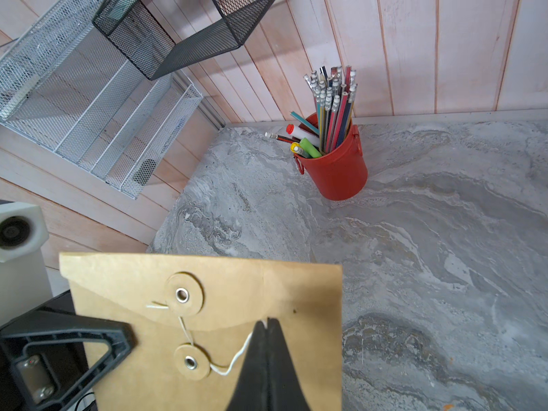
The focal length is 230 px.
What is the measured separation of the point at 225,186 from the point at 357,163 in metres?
0.372

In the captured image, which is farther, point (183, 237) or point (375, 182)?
point (183, 237)

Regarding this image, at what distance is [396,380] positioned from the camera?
27.0 centimetres

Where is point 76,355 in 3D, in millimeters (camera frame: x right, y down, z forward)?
(-134, 95, 153)

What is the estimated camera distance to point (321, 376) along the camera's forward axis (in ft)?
0.383

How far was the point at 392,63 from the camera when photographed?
1.294 ft

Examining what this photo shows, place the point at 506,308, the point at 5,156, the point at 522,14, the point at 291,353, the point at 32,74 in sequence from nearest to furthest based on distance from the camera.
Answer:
the point at 291,353
the point at 506,308
the point at 522,14
the point at 32,74
the point at 5,156

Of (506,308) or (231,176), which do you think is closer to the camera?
(506,308)

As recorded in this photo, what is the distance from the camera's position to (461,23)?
31.9cm

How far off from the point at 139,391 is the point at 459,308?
0.325 meters

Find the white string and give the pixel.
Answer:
(234,359)

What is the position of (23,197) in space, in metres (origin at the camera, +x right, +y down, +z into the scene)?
(-0.562, -0.016, 0.499)

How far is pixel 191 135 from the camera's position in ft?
2.398

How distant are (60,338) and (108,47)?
63.0 cm

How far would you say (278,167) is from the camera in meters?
0.543

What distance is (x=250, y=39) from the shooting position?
485mm

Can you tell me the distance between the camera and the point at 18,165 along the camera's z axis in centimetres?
48.4

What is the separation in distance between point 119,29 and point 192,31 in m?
0.151
